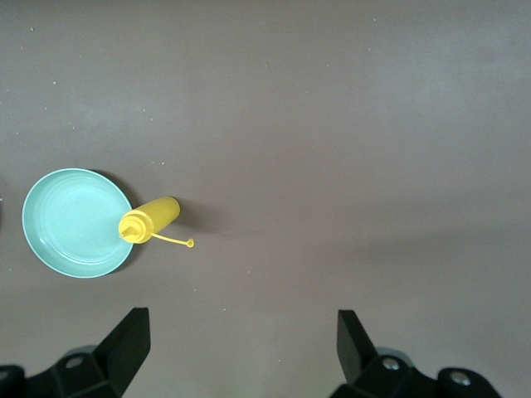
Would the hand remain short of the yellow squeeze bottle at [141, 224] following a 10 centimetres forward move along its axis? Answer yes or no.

Yes

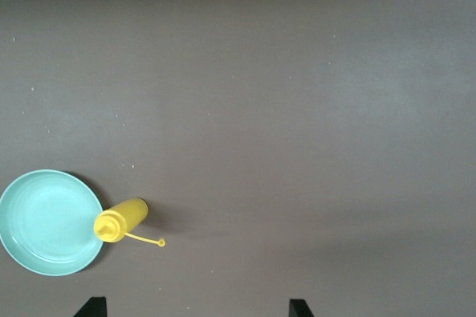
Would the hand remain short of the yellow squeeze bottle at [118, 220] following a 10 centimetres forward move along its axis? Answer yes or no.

Yes

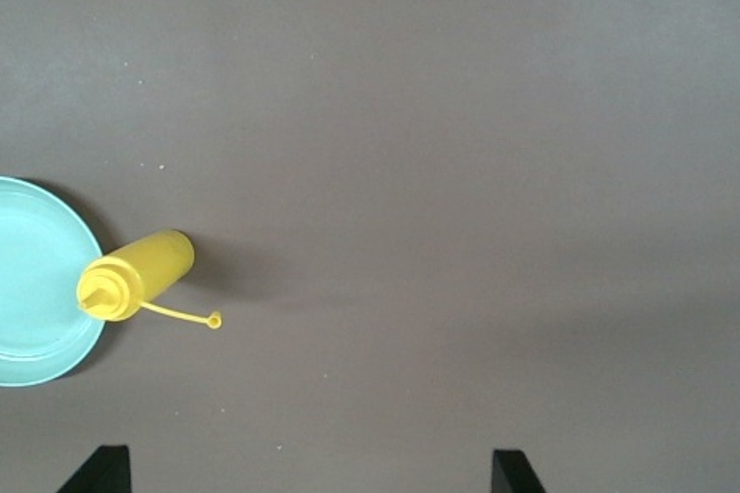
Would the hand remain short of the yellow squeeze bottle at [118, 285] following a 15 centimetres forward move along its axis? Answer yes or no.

Yes

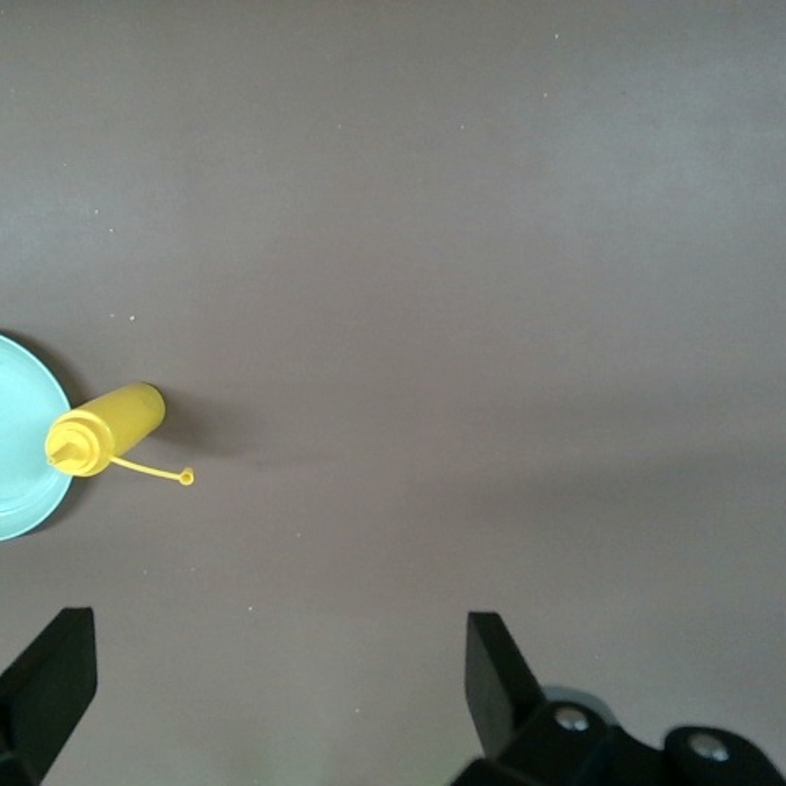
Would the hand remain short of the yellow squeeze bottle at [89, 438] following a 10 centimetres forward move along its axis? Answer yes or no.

Yes

